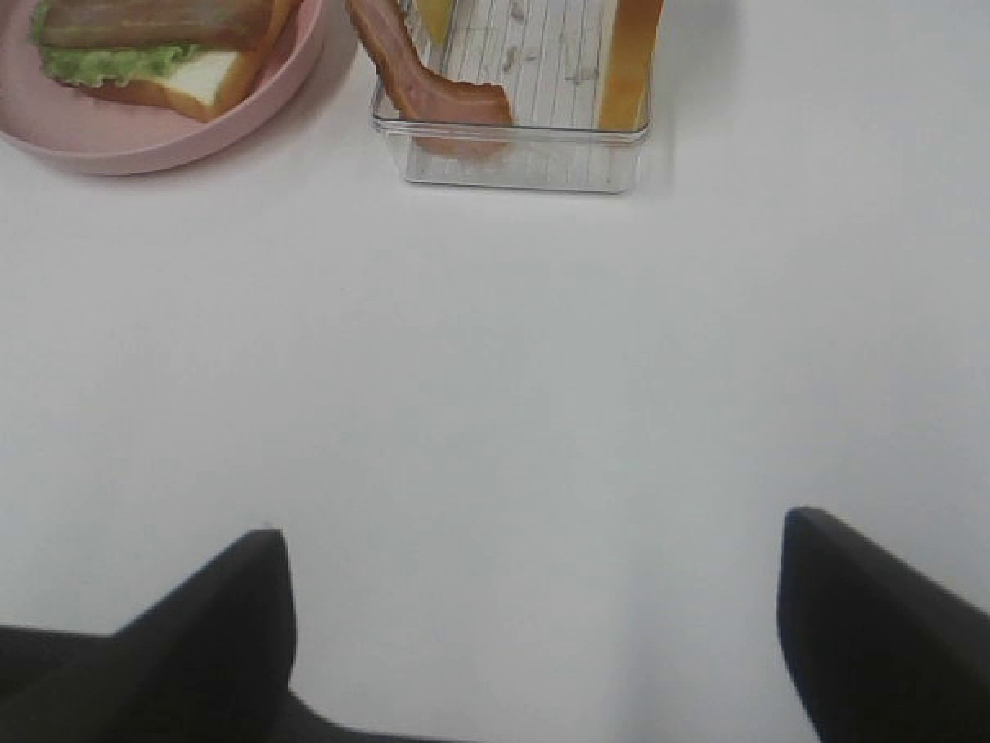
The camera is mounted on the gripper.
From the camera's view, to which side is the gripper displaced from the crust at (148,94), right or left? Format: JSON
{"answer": "right"}
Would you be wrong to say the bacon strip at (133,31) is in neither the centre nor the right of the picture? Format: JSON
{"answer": "no"}
